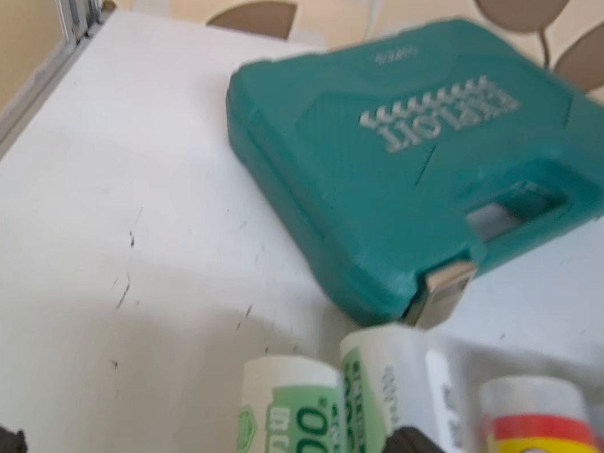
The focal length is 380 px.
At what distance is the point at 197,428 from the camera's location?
0.187 m

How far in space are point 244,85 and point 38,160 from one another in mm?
164

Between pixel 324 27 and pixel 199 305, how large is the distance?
13.15 inches

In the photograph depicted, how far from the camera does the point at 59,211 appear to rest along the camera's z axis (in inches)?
9.13

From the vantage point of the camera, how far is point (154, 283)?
223 mm

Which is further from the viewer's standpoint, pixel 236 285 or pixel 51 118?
pixel 51 118

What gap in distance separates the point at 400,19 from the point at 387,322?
32.3cm

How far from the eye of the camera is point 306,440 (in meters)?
0.159

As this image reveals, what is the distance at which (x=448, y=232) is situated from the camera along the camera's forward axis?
22.9 cm

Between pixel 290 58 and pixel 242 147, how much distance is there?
7.4 cm

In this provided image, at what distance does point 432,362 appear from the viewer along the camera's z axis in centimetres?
19.4

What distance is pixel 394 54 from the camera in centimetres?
32.6

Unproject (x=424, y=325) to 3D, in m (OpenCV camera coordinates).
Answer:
(0.063, 0.051, 0.235)

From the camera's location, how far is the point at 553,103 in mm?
324

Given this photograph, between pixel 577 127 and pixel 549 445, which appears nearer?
pixel 549 445

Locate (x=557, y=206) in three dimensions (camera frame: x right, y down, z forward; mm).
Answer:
(156, -12, 297)

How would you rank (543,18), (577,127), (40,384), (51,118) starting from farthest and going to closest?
(543,18) → (577,127) → (51,118) → (40,384)

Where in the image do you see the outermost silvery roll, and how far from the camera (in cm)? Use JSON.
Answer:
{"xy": [292, 422], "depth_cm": 16.1}
